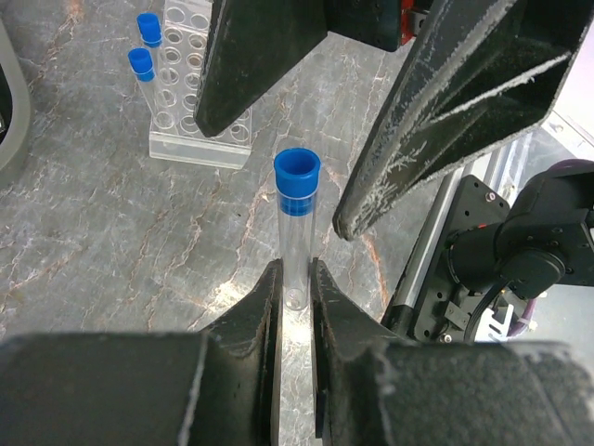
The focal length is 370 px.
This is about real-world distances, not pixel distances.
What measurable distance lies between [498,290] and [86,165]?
1.176 feet

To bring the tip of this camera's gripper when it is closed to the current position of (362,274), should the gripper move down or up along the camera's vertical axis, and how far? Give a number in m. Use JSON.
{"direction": "down", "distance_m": 0.028}

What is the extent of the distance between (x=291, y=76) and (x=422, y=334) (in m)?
0.277

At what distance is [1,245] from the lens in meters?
0.240

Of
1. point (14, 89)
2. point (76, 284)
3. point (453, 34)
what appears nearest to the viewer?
point (453, 34)

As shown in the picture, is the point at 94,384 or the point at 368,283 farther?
the point at 368,283

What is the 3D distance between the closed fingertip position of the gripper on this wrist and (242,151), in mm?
163

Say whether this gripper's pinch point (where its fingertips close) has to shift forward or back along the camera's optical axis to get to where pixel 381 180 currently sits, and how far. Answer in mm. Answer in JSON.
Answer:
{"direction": "back", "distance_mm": 53}

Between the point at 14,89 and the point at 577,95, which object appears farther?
the point at 577,95

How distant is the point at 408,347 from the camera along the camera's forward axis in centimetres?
3.4

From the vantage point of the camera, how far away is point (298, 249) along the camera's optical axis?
140 millimetres

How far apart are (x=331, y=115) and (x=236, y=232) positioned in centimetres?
15.8

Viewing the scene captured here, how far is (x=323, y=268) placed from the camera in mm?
135

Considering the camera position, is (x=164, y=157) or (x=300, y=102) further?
(x=300, y=102)

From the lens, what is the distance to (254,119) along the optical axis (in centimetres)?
33.4

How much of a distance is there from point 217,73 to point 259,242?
0.186 m

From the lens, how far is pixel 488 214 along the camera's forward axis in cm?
40.1

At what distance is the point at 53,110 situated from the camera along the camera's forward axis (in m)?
0.271

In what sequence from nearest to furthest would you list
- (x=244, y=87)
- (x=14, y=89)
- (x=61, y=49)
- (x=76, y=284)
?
(x=244, y=87)
(x=14, y=89)
(x=76, y=284)
(x=61, y=49)

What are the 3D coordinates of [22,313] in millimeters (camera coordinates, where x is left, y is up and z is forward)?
(183, -58, 236)

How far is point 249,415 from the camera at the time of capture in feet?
0.198

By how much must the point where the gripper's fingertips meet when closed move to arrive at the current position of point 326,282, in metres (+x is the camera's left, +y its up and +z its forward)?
(-0.009, 0.000, -0.033)

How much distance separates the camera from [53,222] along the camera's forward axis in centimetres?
25.4

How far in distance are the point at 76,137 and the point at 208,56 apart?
195 millimetres

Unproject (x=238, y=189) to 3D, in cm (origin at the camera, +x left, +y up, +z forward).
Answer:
(5.4, 3.0, 31.3)

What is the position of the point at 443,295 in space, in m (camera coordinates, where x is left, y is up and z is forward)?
(-0.137, -0.069, 0.354)

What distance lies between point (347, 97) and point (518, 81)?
0.296 metres
